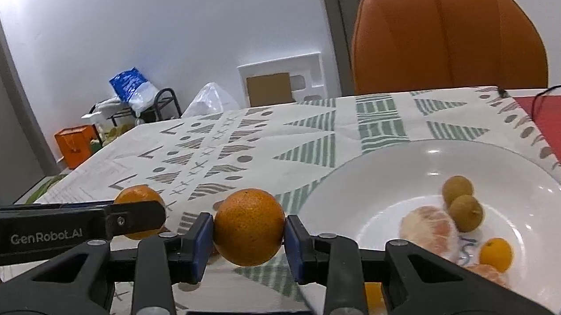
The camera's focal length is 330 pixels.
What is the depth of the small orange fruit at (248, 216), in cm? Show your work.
Physical size ≈ 3.4 cm
Endpoints: (246, 266), (250, 188)
Size in pixels = √((250 - 246)² + (266 - 188)²) = 78 px
Depth = focal length · physical size / size in pixels = 330 · 3.4 / 78 = 14.4 cm
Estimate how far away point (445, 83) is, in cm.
65.2
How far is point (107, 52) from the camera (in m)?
2.074
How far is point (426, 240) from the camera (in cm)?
19.2
